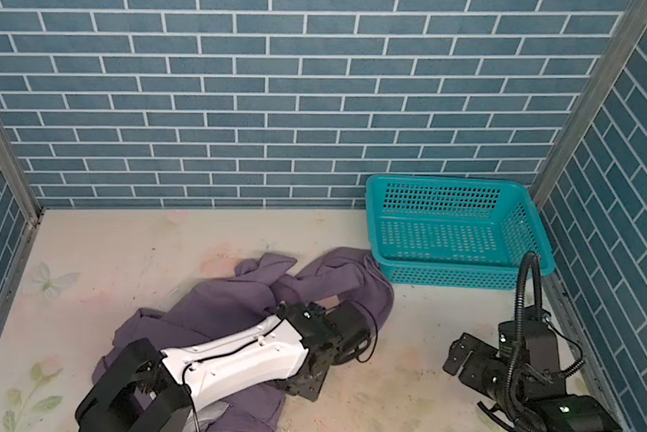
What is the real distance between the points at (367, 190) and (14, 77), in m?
0.747
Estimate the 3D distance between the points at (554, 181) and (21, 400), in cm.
119.4
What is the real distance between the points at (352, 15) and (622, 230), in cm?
62.9
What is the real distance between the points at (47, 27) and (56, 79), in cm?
10.0
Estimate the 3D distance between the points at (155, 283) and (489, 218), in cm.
77.0
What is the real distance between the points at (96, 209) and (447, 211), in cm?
82.5
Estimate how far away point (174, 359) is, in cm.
52.5
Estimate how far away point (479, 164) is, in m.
1.176
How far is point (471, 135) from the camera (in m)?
1.112
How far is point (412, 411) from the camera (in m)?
0.927
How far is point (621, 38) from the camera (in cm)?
92.8
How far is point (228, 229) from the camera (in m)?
1.209
